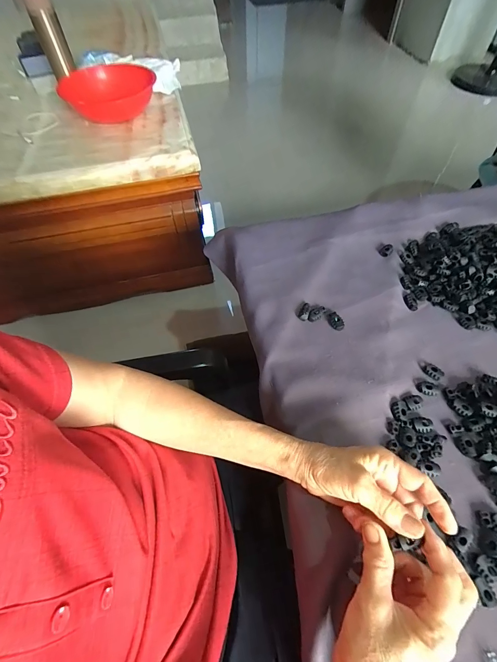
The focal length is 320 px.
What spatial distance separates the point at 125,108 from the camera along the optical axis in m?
0.84

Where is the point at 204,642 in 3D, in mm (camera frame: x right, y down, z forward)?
(-42, 296, 301)

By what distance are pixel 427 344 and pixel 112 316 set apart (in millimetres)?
1028

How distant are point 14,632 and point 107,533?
72mm

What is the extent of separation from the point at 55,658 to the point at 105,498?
0.09 metres

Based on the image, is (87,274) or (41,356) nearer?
(41,356)

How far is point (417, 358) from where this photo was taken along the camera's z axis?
41.0cm

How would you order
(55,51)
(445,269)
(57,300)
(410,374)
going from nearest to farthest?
1. (410,374)
2. (445,269)
3. (55,51)
4. (57,300)

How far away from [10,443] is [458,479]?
398 millimetres

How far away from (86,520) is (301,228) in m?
0.49

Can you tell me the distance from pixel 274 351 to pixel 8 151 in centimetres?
92.3

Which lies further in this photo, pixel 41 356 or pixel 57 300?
pixel 57 300

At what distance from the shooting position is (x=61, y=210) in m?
0.83

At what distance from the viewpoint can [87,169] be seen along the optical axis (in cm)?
77.6

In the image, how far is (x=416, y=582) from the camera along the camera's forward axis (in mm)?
267

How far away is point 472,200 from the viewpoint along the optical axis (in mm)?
587

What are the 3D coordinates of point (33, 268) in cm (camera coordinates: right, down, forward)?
(-66.5, -19.3, 97.9)

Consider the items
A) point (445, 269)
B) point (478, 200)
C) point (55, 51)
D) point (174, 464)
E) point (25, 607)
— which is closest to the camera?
point (25, 607)

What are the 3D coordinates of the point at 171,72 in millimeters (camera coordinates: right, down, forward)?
(-259, -873, 1070)

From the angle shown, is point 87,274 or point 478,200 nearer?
point 478,200

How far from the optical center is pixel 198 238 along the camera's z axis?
1.01 metres

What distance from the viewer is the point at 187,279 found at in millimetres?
1176

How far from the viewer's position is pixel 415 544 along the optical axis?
0.837ft
